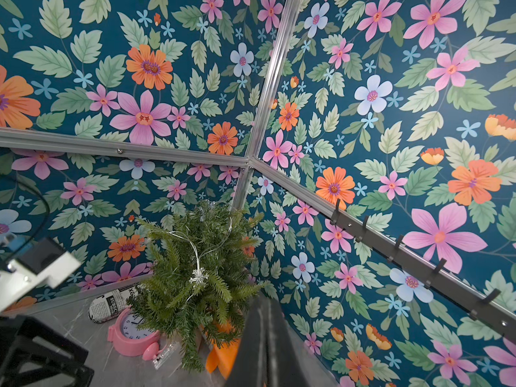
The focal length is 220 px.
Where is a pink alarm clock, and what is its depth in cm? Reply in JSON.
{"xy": [136, 342], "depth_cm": 49.8}
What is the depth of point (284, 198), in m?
0.744
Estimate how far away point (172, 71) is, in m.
0.554
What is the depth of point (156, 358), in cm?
51.3
